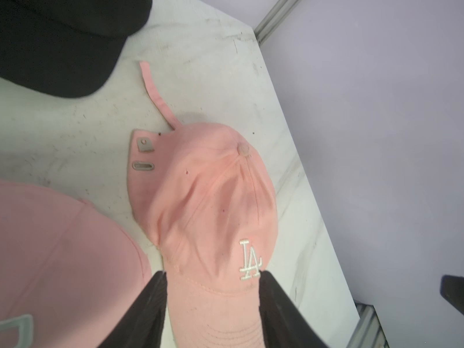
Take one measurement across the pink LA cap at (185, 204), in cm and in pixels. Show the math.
True size ≈ 16.9 cm
Opposite edges: (131, 205), (275, 203)
Size in the image = √((275 − 131)² + (205 − 203)²) = 144 px
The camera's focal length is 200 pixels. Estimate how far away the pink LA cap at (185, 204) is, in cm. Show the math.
Depth = focal length × true size ÷ size in the image = 200 × 16.9 ÷ 144 = 23.5 cm
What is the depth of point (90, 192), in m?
0.20
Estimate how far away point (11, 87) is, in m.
0.19
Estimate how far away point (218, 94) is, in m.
0.37
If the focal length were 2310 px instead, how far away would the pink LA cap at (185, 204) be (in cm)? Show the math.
Depth = focal length × true size ÷ size in the image = 2310 × 16.9 ÷ 144 = 271.1 cm
